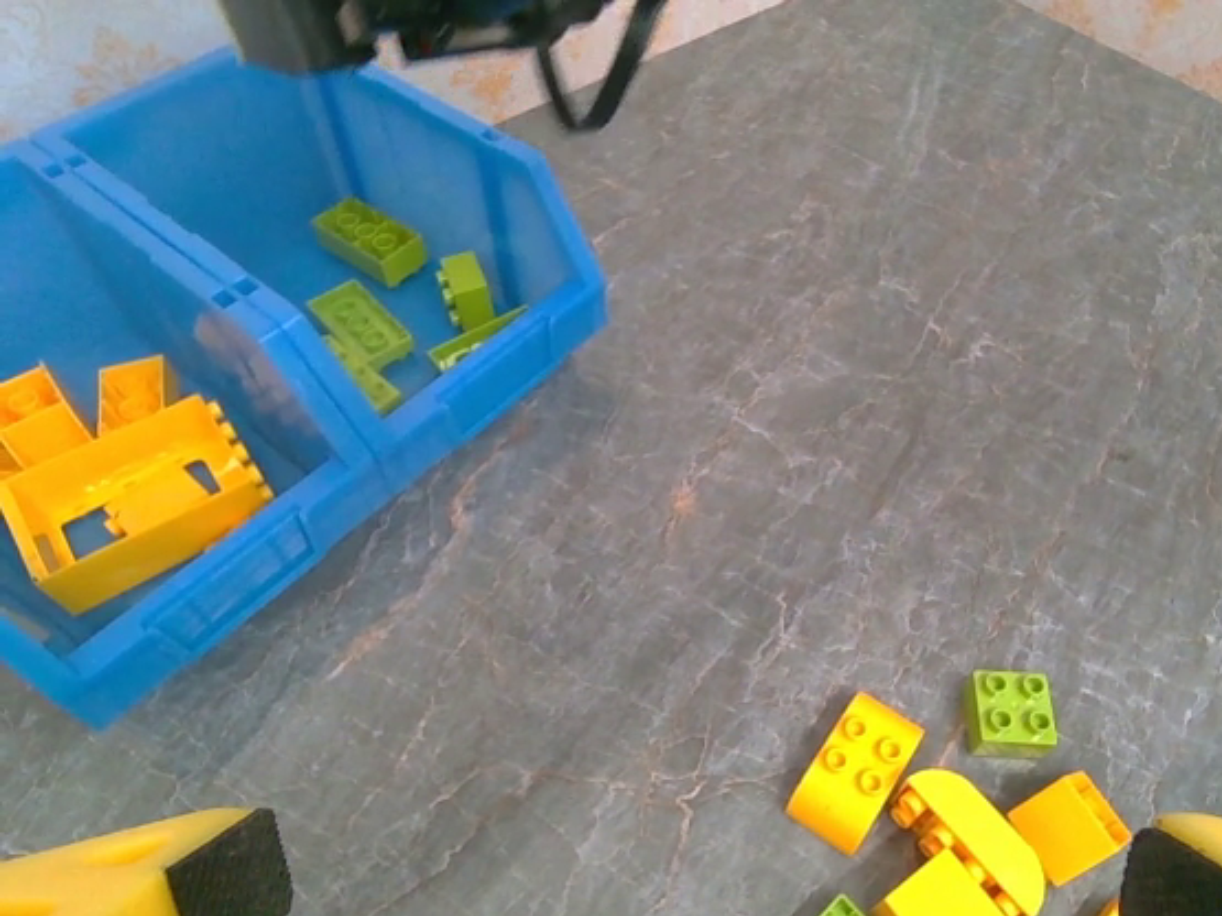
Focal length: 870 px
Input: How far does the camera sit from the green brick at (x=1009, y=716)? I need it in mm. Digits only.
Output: 358
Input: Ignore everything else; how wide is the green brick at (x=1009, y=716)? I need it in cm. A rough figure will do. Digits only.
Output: 4
